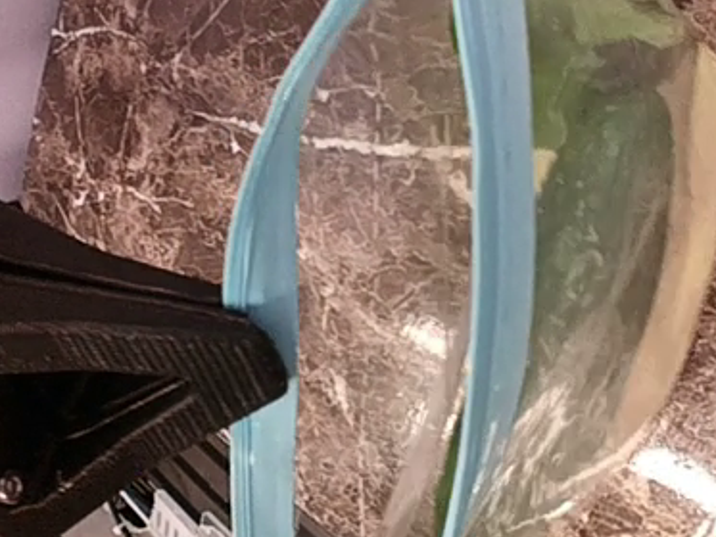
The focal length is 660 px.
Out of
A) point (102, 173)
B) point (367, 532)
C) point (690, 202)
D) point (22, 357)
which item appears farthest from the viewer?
point (102, 173)

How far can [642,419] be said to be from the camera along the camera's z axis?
23.3 cm

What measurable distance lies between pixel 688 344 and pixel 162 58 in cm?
36.7

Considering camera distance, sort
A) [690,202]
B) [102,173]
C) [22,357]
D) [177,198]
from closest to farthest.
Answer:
[22,357] < [690,202] < [177,198] < [102,173]

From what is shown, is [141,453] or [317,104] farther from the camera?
[317,104]

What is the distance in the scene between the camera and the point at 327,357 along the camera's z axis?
33.6cm

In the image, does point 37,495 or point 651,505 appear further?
point 651,505

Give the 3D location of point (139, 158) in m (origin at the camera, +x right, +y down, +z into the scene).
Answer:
(-0.154, -0.076, 0.441)

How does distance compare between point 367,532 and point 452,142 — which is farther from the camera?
point 367,532

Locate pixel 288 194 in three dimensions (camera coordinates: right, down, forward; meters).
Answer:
(-0.011, -0.011, 0.101)

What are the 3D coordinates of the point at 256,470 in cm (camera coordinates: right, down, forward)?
(-2.0, 3.9, 12.3)

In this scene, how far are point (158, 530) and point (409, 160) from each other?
13.48 inches

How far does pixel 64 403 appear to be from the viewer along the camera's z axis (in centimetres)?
12.3

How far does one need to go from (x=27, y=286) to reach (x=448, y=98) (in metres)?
0.219

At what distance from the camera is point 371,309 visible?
1.033 feet

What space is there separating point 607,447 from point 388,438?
0.364ft

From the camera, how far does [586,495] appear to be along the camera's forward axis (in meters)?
0.250

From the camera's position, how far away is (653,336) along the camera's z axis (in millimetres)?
226

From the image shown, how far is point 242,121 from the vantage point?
367mm

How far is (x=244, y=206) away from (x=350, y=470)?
0.851 ft

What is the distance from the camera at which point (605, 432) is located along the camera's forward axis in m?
0.240

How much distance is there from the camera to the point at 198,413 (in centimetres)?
10.9

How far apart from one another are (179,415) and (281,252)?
1.34 inches
